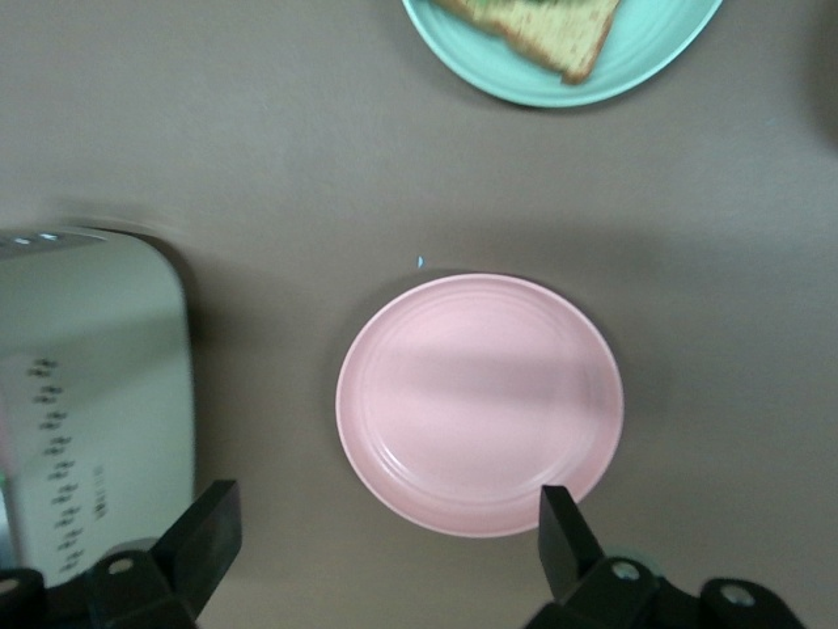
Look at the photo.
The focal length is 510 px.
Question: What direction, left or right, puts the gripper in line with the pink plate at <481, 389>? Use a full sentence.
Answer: Relative to the end effector, the pink plate at <481, 389> falls on the right.

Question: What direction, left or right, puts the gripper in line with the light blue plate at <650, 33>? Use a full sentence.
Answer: Relative to the end effector, the light blue plate at <650, 33> falls on the right.

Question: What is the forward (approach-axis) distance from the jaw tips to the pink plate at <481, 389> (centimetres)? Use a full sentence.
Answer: Depth-wise, along the approach, the pink plate at <481, 389> lies in front of the fingers by 21.0 cm.

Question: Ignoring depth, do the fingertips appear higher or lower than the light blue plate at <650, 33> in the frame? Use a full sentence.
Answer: The fingertips are lower in the frame.

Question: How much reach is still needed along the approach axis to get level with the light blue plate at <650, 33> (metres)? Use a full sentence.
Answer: The forward distance from the fingertips along the approach axis to the light blue plate at <650, 33> is 0.155 m.

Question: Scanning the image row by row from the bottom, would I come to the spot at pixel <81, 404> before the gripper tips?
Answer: No.

